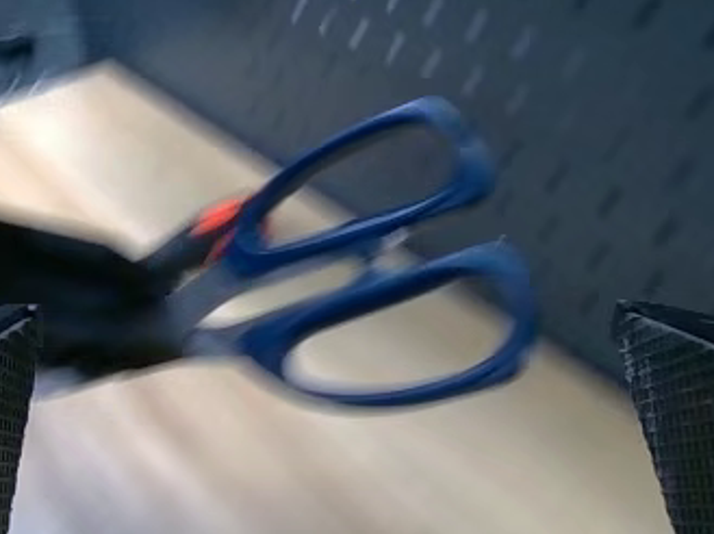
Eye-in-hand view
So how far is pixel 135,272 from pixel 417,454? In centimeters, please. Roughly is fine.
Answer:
roughly 15 cm
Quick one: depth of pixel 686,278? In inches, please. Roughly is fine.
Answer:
roughly 12 in
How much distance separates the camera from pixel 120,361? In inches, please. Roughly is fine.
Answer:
roughly 9 in
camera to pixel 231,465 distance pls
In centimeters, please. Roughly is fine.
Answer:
roughly 34 cm
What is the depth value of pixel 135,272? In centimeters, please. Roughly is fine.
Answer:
roughly 24 cm
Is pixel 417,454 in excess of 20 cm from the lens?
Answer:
yes
